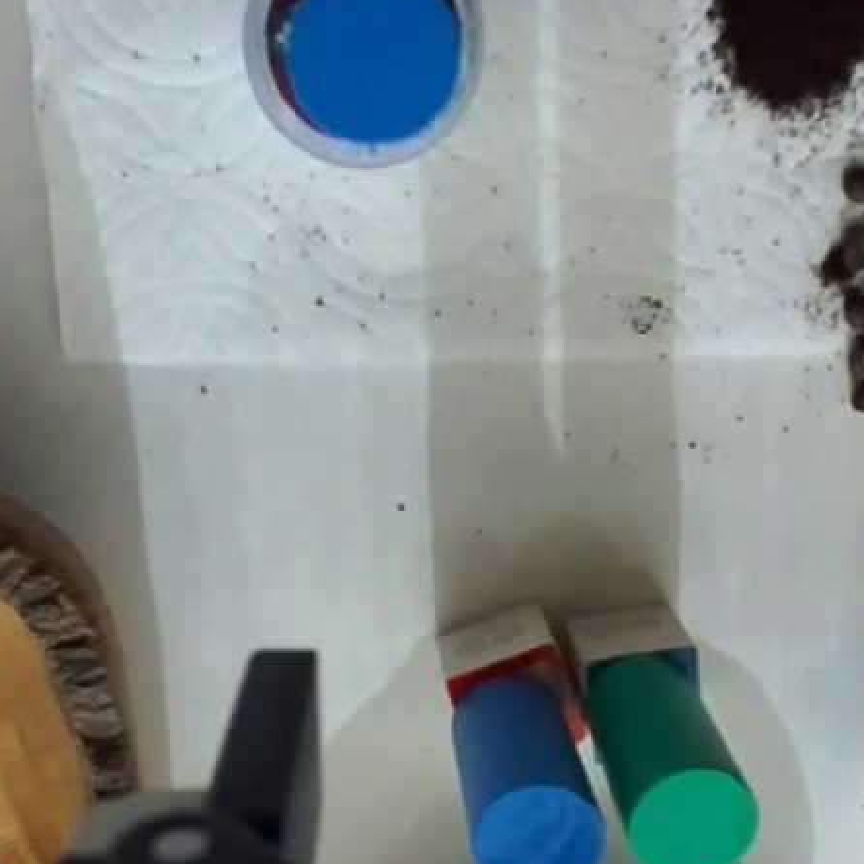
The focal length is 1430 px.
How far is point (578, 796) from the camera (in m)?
0.304
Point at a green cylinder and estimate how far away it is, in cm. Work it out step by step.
Position in the image: (683, 798)
Edge pixels: (611, 786), (726, 745)
Size in pixels = sqrt((726 - 611)**2 + (786 - 745)**2) = 122 px
Actual size ~ 2.7 cm
Distance = focal length * actual size / size in pixels = 1430 * 2.7 / 122 = 31.6 cm
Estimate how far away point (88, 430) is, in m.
0.361
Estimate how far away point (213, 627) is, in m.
0.382
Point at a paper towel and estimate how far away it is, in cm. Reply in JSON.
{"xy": [615, 223], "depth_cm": 35.3}
